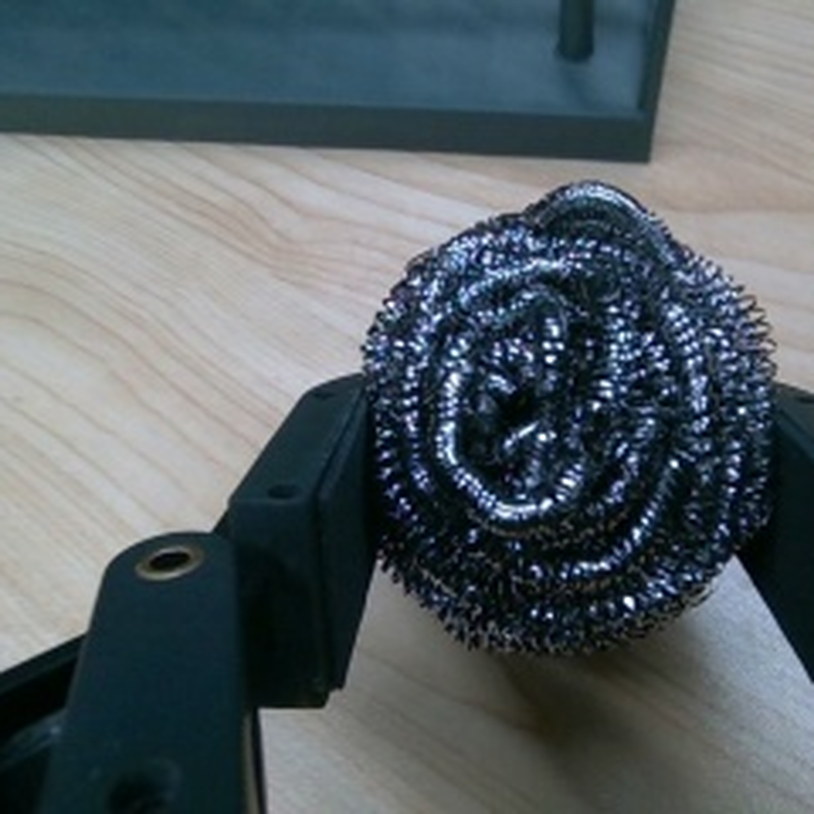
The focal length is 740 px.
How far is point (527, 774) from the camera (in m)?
0.110
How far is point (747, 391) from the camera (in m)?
0.083
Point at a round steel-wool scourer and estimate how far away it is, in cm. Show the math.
Pixel: (571, 347)
Edges: (374, 436), (772, 401)
Size in the image = sqrt((772 - 374)**2 + (436 - 401)**2) = 400 px
Real size ~ 4.6 cm
Distance = focal length * real size / size in the image = 740 * 4.6 / 400 = 8.5 cm
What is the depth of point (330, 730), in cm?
11.5
